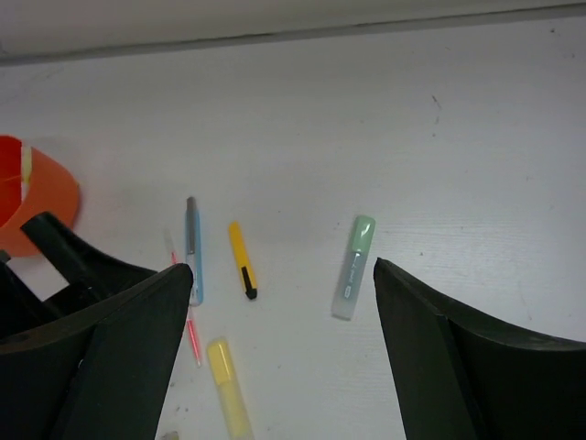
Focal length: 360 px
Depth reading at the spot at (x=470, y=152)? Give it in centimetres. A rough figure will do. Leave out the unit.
44

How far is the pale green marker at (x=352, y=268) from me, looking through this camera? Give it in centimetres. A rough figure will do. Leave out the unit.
42

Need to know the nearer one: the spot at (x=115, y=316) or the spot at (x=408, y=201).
spot at (x=115, y=316)

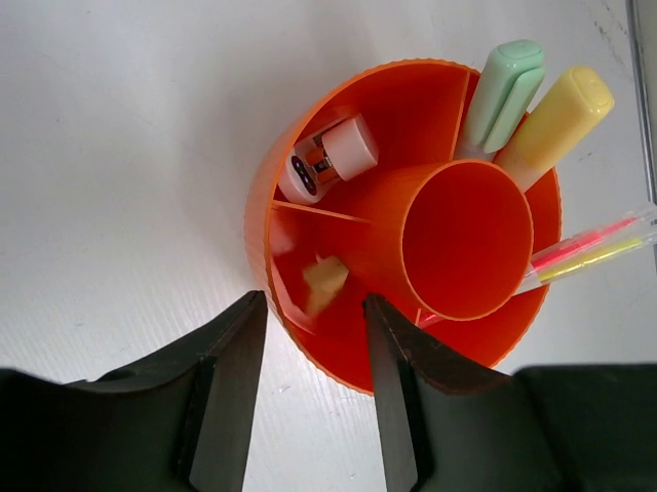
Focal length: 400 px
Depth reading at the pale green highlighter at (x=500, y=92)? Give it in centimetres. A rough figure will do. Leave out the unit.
16

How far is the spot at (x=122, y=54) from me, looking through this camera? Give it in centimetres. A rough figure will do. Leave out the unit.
21

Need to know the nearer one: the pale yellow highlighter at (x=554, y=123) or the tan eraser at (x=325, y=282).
pale yellow highlighter

